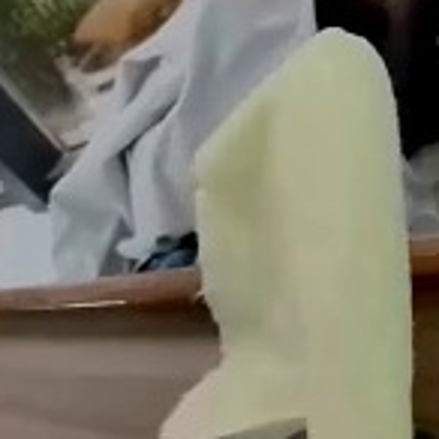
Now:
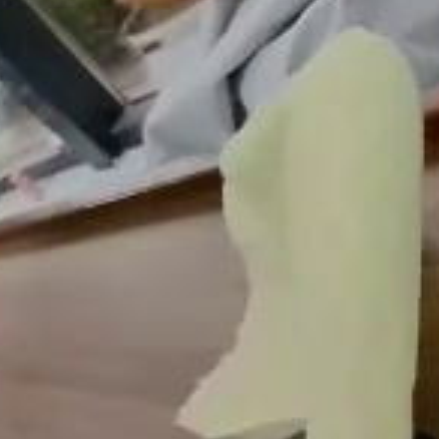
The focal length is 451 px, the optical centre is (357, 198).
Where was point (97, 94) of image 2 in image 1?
[36, 140]
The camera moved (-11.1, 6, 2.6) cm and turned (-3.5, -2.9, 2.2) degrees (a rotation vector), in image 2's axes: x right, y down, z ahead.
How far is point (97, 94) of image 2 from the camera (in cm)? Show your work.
Same point in image 1: (36, 140)
Lens distortion: too large to triangulate
Depth by eye ~ 83.1 cm
